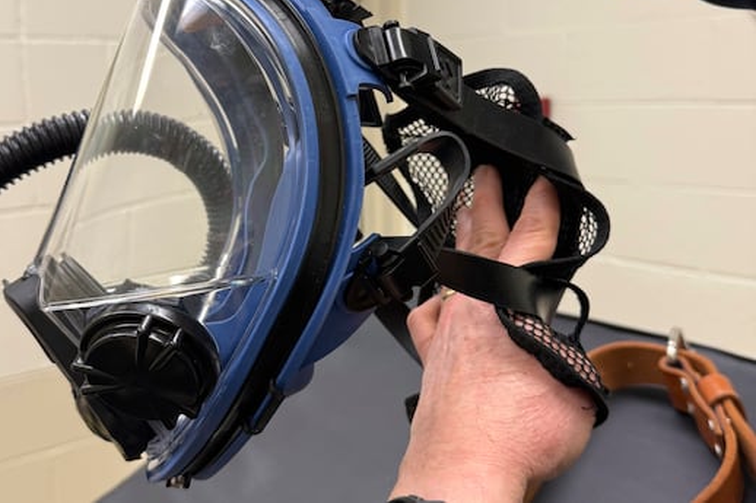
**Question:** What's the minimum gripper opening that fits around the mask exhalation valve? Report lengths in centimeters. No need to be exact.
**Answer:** 5 cm

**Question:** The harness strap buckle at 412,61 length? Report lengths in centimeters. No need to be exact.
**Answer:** 5 cm

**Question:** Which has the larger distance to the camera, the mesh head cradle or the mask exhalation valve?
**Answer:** The mesh head cradle

